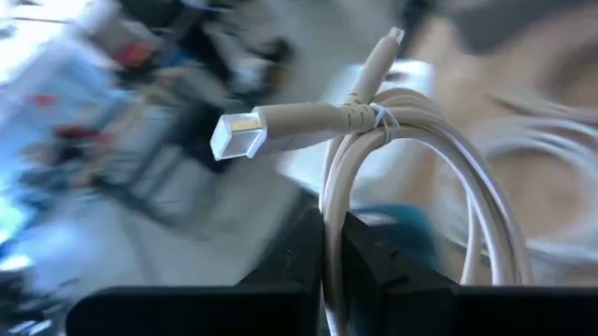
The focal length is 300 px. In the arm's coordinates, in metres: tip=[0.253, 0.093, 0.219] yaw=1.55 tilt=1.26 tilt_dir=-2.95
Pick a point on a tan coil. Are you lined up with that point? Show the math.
Tan coil: pixel (333, 237)
Where the gripper would land if lowered straight down: below the image
Error right in the image: about 0.006 m
Error up in the image: about -0.014 m, ignoring height (the point only appears above the landing spot because of the viewpoint)
Image right, in the arm's axes = (cos(yaw), sin(yaw)) = (cos(1.55), sin(1.55)) = (0.021, 1.000)
Image up, in the arm's axes = (-sin(yaw), cos(yaw)) = (-1.000, 0.021)
Move = error right * image right + error up * image up = 0.006 * (0.021, 1.000) + (-0.014) * (-1.000, 0.021) = (0.014, 0.006) m
Goal = tip + move = (0.253, 0.093) + (0.014, 0.006) = (0.267, 0.099) m
Length of the move = sqrt(0.014^2 + 0.006^2) = 0.015 m
Lined up (within 0.02 m)? 0.015 < 0.02, so yes
